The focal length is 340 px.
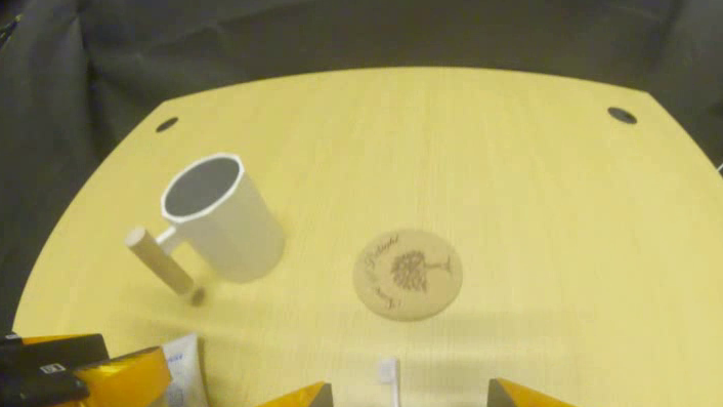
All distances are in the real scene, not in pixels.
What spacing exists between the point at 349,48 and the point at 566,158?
0.438 m

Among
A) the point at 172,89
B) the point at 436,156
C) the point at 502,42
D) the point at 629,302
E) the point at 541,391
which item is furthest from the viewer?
the point at 172,89

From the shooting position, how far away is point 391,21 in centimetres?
50.2

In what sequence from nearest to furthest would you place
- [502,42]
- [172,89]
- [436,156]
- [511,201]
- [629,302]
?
[629,302]
[511,201]
[436,156]
[502,42]
[172,89]

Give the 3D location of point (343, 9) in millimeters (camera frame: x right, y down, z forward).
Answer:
(-44, -390, 503)

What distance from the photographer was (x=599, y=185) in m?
0.312

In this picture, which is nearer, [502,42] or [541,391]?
[541,391]

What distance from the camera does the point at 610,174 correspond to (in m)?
0.318

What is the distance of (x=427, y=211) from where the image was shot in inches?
12.85

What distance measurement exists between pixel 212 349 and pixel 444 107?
0.455 meters

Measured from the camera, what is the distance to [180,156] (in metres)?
0.528

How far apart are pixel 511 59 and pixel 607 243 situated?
15.92 inches

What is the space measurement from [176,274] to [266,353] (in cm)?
10.6

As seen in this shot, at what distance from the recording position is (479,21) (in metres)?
0.454

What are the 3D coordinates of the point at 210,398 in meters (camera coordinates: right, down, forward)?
(-0.129, 0.166, 0.207)

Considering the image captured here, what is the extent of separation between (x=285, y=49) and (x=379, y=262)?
554 mm

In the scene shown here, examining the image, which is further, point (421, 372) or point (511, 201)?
point (511, 201)

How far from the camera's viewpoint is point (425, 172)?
0.372 meters

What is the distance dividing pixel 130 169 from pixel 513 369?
28.48 inches

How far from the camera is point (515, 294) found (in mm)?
243

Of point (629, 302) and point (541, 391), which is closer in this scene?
point (541, 391)

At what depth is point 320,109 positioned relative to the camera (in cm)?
53.9

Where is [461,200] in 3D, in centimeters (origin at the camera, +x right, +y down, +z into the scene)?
(10.0, -0.6, 33.1)
